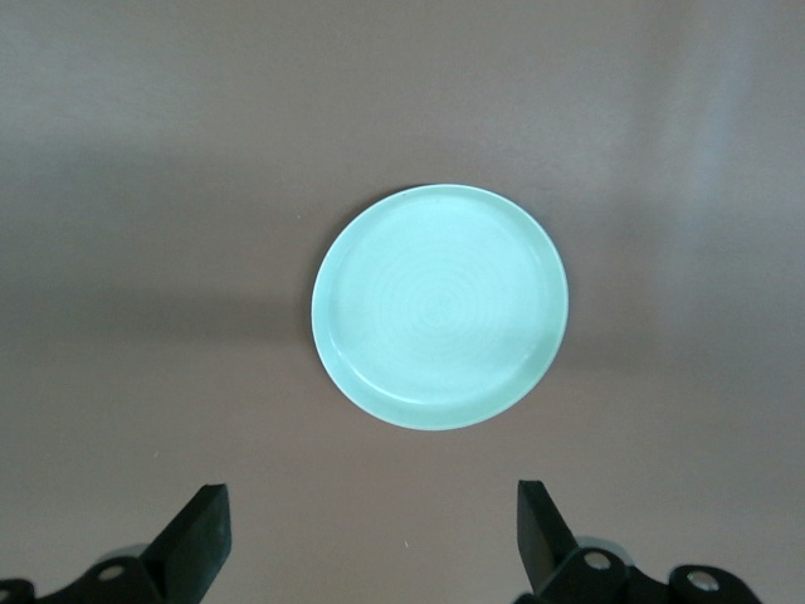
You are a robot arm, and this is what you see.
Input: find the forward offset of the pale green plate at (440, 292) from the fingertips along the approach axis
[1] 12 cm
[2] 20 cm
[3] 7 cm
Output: [2]
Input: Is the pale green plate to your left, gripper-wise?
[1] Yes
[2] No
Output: [2]
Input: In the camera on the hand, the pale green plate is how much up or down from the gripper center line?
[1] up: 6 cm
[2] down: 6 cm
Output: [1]
